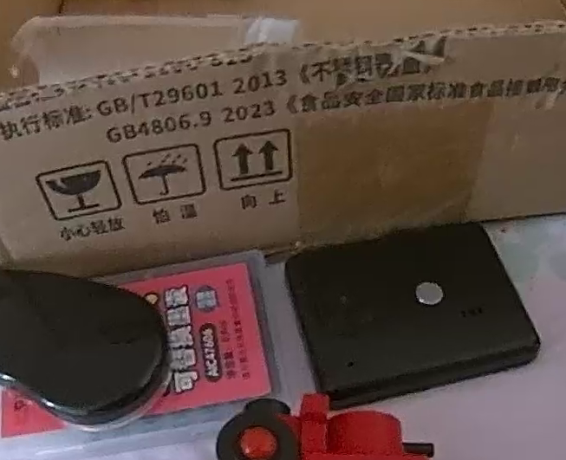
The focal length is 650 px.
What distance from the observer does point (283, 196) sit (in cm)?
18.6

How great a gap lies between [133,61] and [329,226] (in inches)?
3.07

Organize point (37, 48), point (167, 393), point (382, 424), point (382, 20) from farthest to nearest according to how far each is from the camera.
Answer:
point (382, 20), point (37, 48), point (167, 393), point (382, 424)

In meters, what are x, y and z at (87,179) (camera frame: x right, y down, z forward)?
(-0.052, -0.015, 0.168)

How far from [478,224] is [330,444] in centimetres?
9.8

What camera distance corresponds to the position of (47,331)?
0.166 meters

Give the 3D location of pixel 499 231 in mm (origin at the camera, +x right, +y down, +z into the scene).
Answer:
(74, -1, 213)

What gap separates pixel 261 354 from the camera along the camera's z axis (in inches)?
6.83

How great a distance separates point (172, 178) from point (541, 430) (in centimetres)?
12.4

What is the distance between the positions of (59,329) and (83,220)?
3.2cm

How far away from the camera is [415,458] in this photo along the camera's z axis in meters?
0.133

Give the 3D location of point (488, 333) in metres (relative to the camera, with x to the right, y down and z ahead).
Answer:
(0.059, 0.029, 0.178)

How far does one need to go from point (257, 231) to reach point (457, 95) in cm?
7.1

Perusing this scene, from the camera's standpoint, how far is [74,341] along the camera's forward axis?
0.164 metres

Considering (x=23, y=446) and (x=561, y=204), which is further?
(x=561, y=204)

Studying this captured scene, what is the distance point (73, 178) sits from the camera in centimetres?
16.6

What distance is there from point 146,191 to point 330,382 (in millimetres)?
72

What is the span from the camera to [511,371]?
17.9 centimetres

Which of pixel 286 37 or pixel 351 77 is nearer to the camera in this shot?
pixel 351 77

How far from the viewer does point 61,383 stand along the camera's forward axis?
0.511 ft

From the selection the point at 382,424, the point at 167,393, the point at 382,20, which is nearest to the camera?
the point at 382,424

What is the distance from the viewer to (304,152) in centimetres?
17.5

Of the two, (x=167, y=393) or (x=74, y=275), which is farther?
(x=74, y=275)
